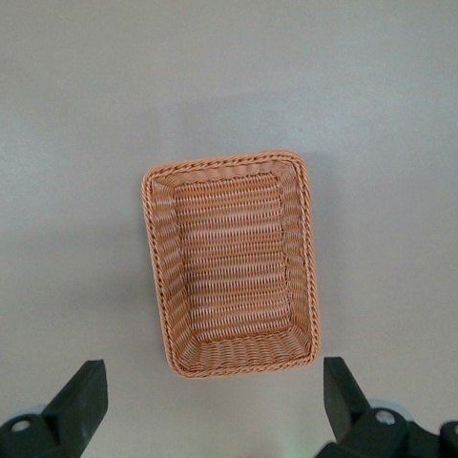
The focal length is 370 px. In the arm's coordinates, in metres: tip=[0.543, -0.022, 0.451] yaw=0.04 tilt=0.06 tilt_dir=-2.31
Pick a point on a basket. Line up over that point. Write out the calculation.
Basket: pixel (230, 218)
Spot straight below the gripper: (241, 225)
Error right in the picture ≈ -0.018 m
Error up in the picture ≈ 0.010 m
Picture right, in the arm's axes = (cos(yaw), sin(yaw)) = (cos(0.04), sin(0.04)) = (0.999, 0.040)
Picture up, in the arm's axes = (-sin(yaw), cos(yaw)) = (-0.040, 0.999)
Move = error right × picture right + error up × picture up = -0.018 × (0.999, 0.040) + 0.010 × (-0.040, 0.999) = (-0.018, 0.009) m
Target = tip + move = (0.543, -0.022) + (-0.018, 0.009) = (0.525, -0.013) m
Distance to move = √((-0.018)² + 0.009²) = 0.02012 m
Lined up before moving (within 0.02 m)? 0.02012 ≥ 0.02, so no
